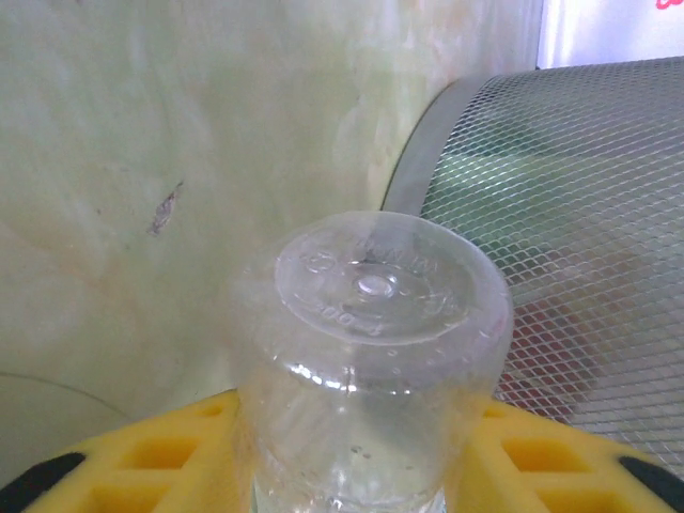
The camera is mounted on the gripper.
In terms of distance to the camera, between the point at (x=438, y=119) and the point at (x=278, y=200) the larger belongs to the point at (x=438, y=119).
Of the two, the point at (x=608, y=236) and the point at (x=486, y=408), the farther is the point at (x=608, y=236).
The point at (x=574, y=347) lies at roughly 134 millimetres from the camera.
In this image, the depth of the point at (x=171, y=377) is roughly 96 millimetres.
